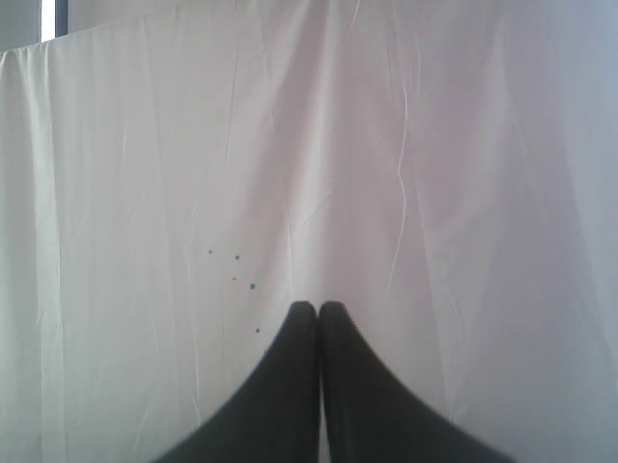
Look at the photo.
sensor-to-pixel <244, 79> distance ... 94.8 centimeters
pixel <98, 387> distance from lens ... 98.4 centimeters
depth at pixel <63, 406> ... 100.6 centimeters
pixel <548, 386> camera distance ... 72.8 centimeters
